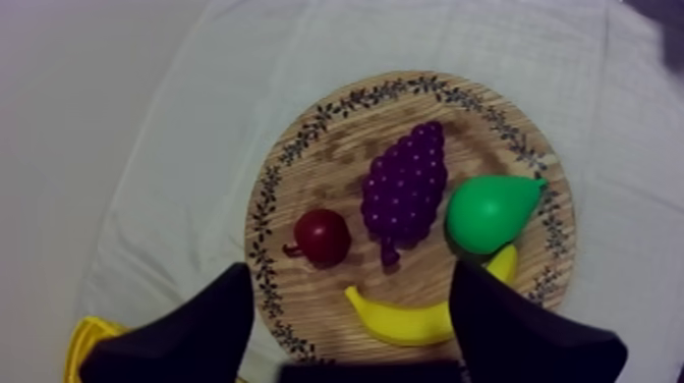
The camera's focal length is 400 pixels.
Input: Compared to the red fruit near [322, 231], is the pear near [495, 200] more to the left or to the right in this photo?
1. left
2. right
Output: 2
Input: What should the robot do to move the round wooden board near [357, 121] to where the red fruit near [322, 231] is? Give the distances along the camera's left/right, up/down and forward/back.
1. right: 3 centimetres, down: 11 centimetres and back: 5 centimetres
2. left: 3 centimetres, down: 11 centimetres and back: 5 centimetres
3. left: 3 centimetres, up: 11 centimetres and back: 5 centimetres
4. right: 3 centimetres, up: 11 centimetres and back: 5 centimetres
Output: 2
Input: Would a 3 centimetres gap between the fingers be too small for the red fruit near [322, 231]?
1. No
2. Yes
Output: 2
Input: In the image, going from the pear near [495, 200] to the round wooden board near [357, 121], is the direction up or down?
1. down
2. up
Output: 2
